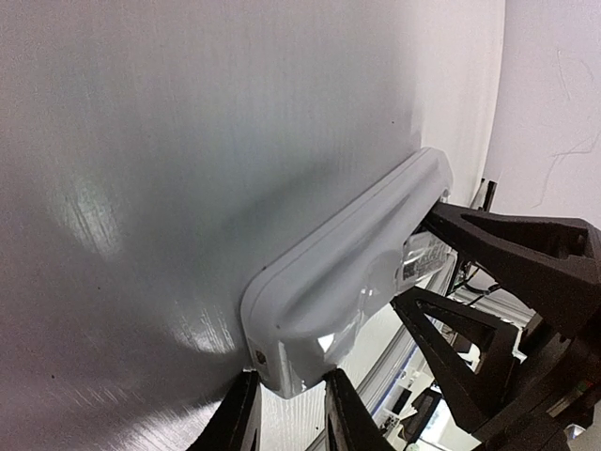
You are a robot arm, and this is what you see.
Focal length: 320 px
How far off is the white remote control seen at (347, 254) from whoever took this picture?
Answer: Somewhere near 9.1 cm.
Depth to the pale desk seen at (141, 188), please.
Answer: Its depth is about 4.8 cm.
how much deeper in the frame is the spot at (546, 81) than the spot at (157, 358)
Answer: That's about 36.5 cm.
